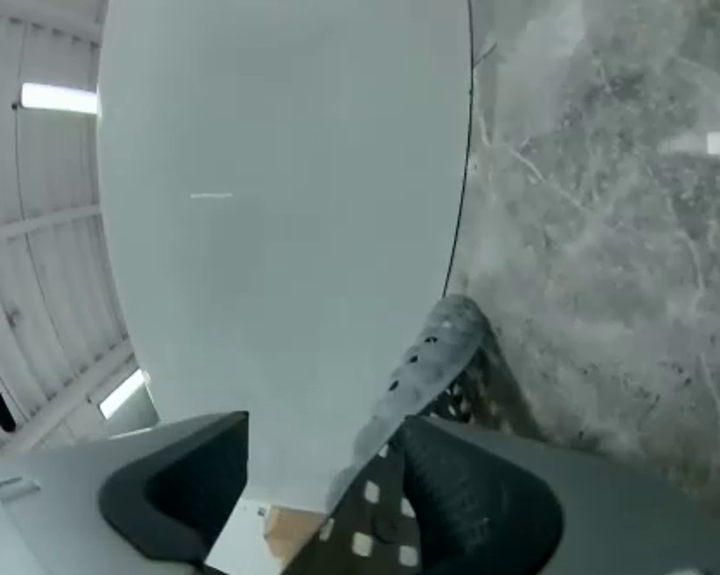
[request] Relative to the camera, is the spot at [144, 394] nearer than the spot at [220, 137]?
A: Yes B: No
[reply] B
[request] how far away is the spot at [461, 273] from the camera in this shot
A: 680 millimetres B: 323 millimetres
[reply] B
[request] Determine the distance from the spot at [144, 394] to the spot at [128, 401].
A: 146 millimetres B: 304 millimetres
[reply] B
